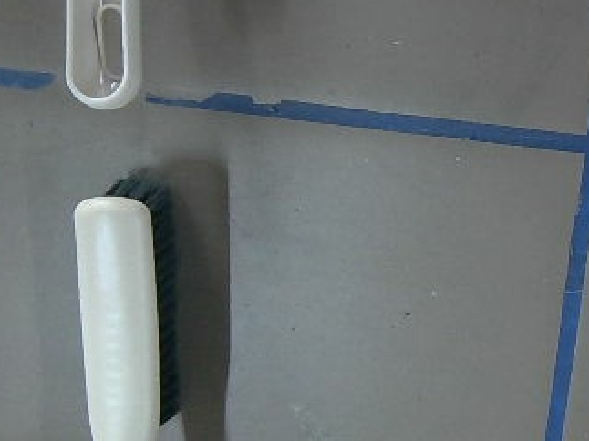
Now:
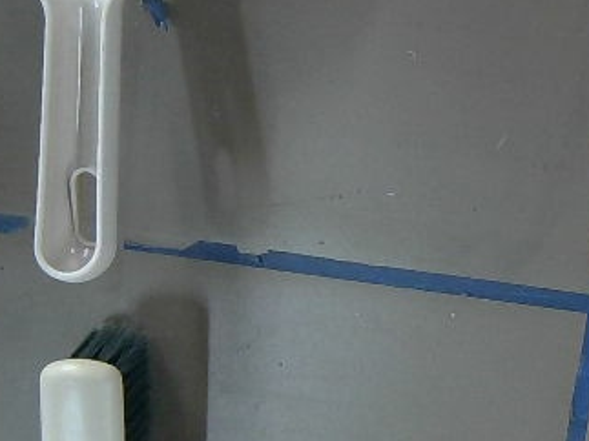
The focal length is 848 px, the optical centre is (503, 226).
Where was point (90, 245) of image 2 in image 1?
[117, 77]
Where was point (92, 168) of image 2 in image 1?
[116, 4]
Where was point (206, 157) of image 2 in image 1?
[220, 11]
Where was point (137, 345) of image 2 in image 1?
[162, 190]
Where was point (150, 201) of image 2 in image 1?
[168, 55]
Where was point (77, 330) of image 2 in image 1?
[105, 180]
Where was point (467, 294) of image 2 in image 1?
[471, 137]
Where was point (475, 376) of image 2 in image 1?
[480, 216]
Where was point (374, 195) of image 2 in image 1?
[381, 44]
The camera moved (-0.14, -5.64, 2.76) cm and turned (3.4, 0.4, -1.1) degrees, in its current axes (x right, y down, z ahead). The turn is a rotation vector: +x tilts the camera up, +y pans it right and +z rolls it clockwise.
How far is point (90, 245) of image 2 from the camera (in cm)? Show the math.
Same point in image 1: (117, 77)
Lens distortion: small
Corrected for the turn = (117, 77) rotated by (-3.4, -0.4, 1.1) degrees = (116, 121)
Disparity in y = 121 - 245 = -124 px
Pixels from centre = 121 - 226 = -105 px
Depth = (focal length * move down - pixels from centre * move ahead) / disparity = (848 * (-5.64) - (-105) * 2.76) / (-124) = (-4782.72 - (-289.8)) / (-124) = -4492.92 / (-124) = 36.2 cm
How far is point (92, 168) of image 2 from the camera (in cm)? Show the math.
Same point in image 1: (116, 4)
Lens distortion: small
Corrected for the turn = (116, 4) rotated by (-3.4, -0.4, 1.1) degrees = (118, 49)
Disparity in y = 49 - 168 = -119 px
Pixels from centre = 49 - 226 = -177 px
Depth = (focal length * move down - pixels from centre * move ahead) / disparity = (848 * (-5.64) - (-177) * 2.76) / (-119) = (-4782.72 - (-488.52)) / (-119) = -4294.2 / (-119) = 36.1 cm
